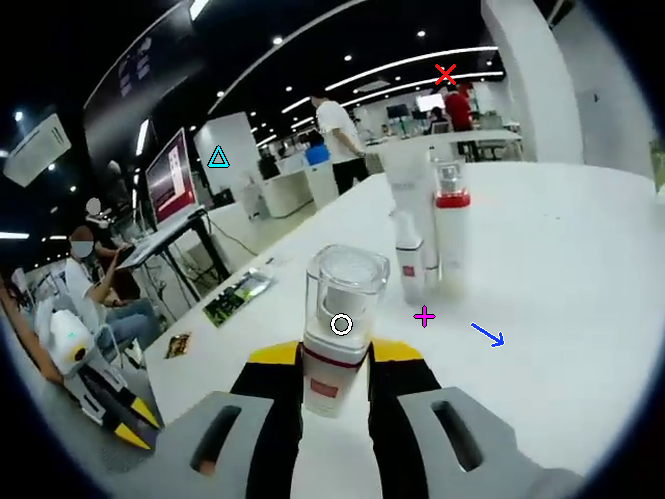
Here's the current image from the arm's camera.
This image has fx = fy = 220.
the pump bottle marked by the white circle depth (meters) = 0.08
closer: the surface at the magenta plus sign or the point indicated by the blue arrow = point indicated by the blue arrow
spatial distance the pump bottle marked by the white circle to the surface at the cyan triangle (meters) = 4.88
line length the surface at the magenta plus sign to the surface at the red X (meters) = 6.39
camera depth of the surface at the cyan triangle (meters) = 3.87
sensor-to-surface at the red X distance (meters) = 3.83
